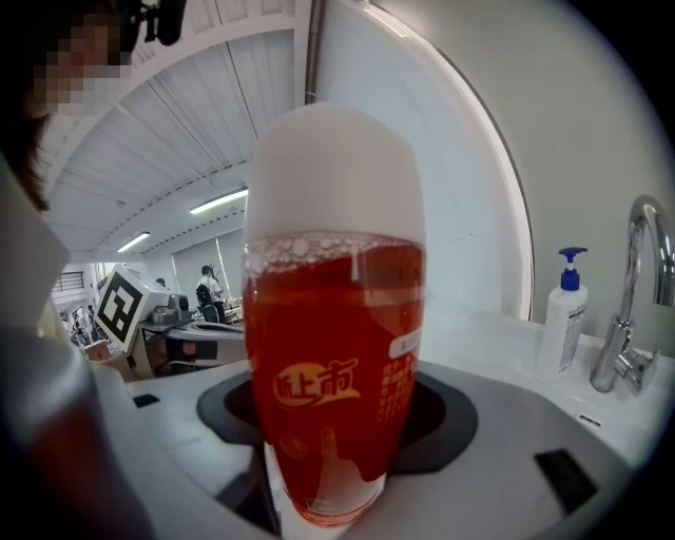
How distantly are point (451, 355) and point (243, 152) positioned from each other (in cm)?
307.7

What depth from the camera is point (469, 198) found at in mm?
292

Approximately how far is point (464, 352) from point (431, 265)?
302 mm

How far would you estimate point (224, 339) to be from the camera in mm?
134

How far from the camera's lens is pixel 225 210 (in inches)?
121.39

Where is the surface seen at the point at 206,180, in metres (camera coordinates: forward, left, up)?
(2.010, 2.189, 1.536)

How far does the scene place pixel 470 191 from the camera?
0.927 ft

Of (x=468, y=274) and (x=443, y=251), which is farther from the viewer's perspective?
(x=443, y=251)

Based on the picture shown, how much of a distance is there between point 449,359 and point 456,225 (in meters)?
0.328

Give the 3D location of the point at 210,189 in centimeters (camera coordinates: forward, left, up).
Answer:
(220.5, 224.5, 147.8)

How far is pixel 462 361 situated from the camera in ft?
0.787

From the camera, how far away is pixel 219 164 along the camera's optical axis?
188.3 centimetres

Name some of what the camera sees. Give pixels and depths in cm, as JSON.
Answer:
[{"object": "bottle", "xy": [331, 347], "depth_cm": 4.7}]

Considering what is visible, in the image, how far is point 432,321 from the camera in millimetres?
422

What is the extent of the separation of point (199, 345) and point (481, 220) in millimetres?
530

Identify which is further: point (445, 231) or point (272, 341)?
point (445, 231)

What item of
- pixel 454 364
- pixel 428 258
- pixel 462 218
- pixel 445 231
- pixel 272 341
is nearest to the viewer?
pixel 272 341

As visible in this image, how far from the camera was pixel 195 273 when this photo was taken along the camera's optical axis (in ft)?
10.395
